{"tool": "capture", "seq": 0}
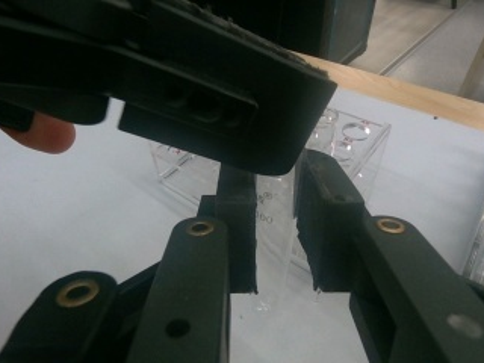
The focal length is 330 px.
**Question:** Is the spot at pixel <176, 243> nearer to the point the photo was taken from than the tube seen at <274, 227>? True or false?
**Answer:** true

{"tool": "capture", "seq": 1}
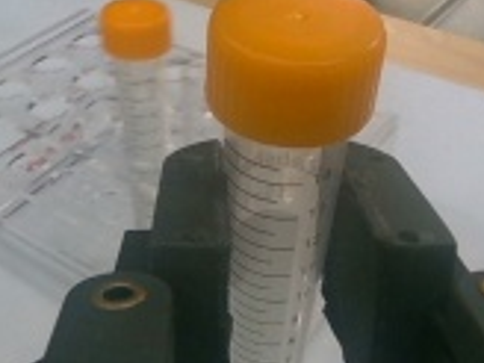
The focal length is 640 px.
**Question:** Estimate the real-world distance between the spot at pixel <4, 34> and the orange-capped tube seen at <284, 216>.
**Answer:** ~15.7 in

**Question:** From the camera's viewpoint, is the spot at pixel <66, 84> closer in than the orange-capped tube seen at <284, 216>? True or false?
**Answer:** false

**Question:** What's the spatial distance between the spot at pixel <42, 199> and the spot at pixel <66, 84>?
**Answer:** ~2.2 in

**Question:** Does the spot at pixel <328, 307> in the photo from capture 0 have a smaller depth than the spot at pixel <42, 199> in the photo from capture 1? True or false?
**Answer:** true

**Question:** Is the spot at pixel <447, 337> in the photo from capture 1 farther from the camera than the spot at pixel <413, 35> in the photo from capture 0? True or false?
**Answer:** false

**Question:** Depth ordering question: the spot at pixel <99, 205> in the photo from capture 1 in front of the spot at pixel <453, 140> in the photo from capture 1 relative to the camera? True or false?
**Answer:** true

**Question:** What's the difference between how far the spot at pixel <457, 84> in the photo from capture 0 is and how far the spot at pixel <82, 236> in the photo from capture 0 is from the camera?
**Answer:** ~60.8 in

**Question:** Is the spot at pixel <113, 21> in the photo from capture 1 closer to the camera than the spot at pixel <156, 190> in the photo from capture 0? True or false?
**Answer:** true

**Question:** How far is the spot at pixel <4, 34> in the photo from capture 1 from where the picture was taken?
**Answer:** ~17.0 in

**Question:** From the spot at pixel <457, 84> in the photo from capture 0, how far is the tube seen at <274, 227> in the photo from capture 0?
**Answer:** ~84.2 in

